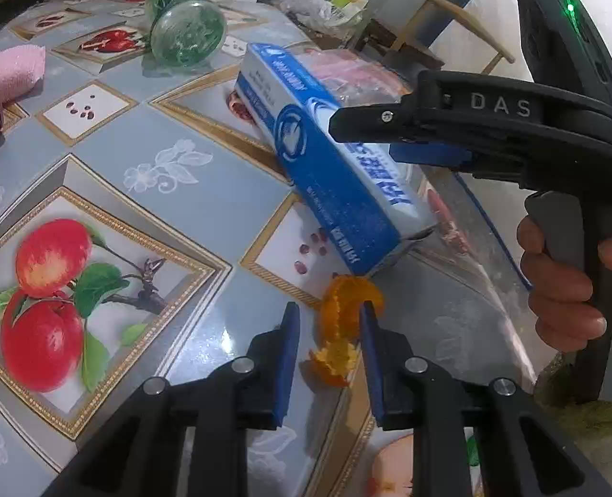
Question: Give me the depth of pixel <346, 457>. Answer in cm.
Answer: Approximately 11.1 cm.

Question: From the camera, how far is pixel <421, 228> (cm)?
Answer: Approximately 14.3 cm.

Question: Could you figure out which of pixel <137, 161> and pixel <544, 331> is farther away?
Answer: Pixel <137, 161>.

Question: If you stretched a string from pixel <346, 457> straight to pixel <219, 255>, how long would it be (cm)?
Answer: Approximately 11.8 cm.

